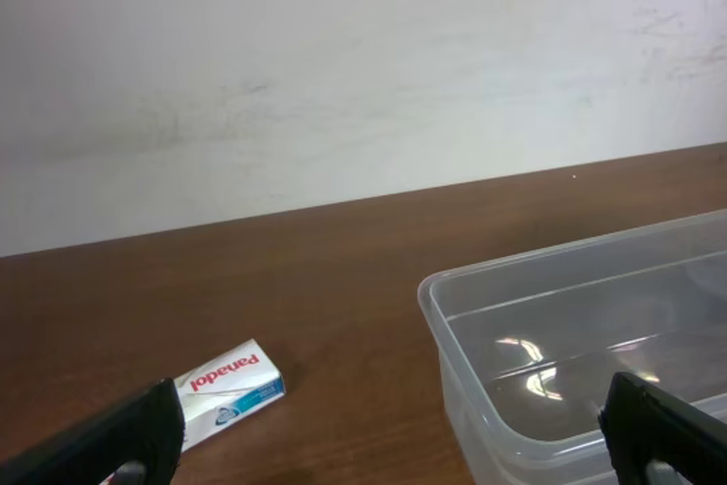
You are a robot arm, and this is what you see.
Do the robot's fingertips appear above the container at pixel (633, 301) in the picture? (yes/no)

No.

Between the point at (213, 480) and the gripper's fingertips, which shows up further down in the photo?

The point at (213, 480).

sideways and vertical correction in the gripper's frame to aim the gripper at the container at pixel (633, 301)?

0.170 m right, 0.103 m down.

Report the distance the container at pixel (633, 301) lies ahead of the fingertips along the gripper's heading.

Approximately 0.192 m.

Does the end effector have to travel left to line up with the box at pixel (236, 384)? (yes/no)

Yes.

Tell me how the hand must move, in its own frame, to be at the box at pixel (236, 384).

0.110 m left, 0.146 m down, 0.155 m forward.

